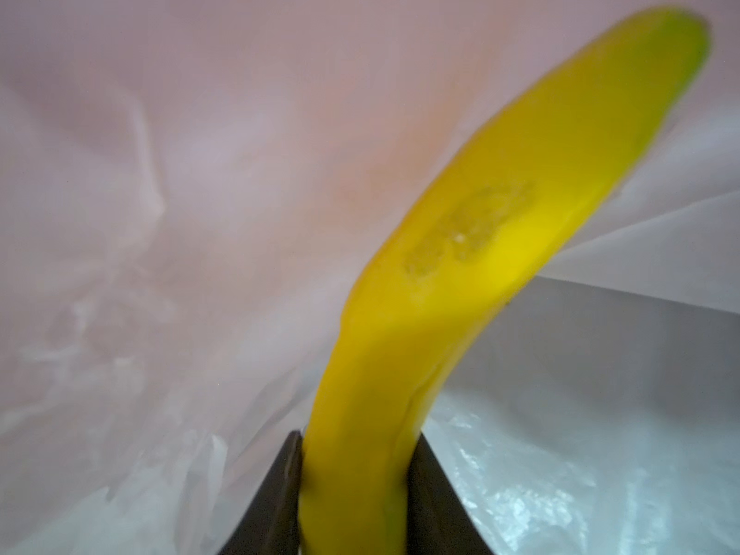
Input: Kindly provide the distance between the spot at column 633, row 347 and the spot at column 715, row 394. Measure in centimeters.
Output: 3 cm
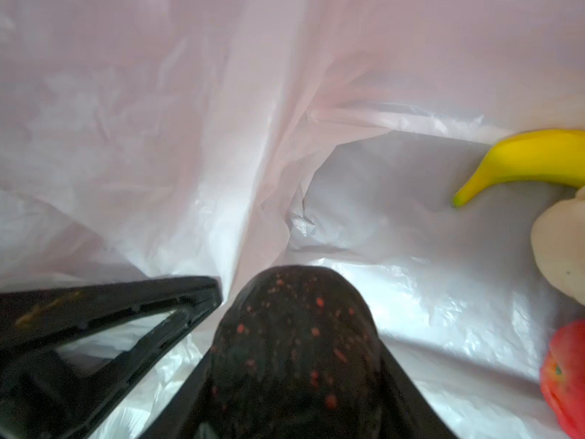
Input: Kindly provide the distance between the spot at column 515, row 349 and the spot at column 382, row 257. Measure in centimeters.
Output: 11 cm
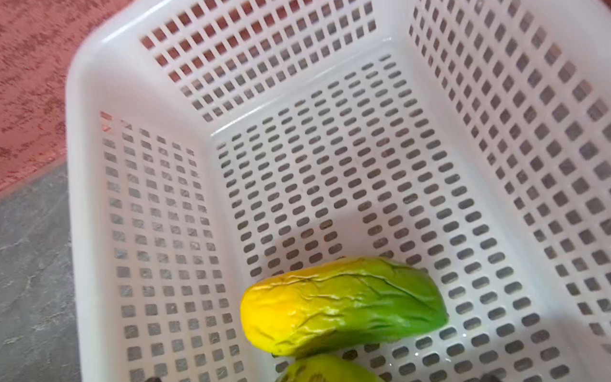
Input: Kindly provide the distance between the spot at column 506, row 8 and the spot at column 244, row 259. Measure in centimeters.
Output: 22 cm
